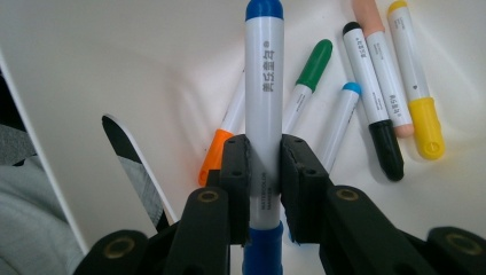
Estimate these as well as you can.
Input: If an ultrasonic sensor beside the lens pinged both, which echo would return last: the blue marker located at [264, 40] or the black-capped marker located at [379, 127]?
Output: The black-capped marker.
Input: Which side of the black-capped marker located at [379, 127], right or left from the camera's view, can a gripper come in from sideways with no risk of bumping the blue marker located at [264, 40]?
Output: Right.
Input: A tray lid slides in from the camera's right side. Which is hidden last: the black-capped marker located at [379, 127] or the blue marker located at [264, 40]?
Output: The blue marker.
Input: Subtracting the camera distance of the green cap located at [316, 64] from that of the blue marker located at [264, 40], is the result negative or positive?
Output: Negative.
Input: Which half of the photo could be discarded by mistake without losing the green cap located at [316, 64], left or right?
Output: Left.
